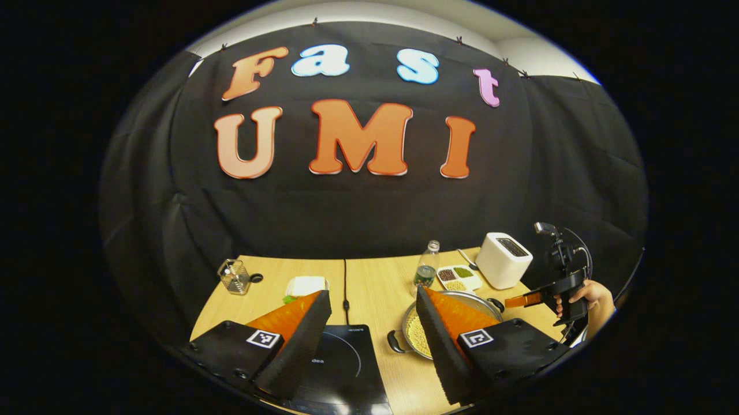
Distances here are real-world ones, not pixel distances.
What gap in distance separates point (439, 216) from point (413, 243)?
17.1cm

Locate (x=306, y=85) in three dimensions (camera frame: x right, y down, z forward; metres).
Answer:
(-0.246, -0.529, 0.501)

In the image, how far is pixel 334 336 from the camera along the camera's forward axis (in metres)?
0.315

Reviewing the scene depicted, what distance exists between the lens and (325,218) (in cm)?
68.4

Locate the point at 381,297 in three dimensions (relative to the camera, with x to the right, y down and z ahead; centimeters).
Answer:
(2.3, 29.6, 50.8)

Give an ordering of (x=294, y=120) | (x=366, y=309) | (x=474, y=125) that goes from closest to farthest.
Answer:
(x=366, y=309) → (x=294, y=120) → (x=474, y=125)

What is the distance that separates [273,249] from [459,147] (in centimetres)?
91.8

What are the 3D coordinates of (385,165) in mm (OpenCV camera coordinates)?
(43, -186, 645)

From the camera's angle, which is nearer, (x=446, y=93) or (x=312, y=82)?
(x=312, y=82)

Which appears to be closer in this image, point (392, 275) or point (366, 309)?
point (366, 309)

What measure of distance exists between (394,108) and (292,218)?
0.601 meters

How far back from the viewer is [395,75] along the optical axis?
0.530m

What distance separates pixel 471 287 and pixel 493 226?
0.470 meters

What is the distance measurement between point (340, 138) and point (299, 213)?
0.345m

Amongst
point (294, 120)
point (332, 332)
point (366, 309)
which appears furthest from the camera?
point (294, 120)

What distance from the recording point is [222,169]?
55.1cm

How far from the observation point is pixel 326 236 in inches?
28.02

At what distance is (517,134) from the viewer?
0.666 m

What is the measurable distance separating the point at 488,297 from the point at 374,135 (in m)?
0.744

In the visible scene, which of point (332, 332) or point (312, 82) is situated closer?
point (332, 332)

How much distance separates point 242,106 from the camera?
1.567ft

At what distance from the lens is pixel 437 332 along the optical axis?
0.262ft

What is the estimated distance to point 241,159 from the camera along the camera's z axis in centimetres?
55.4
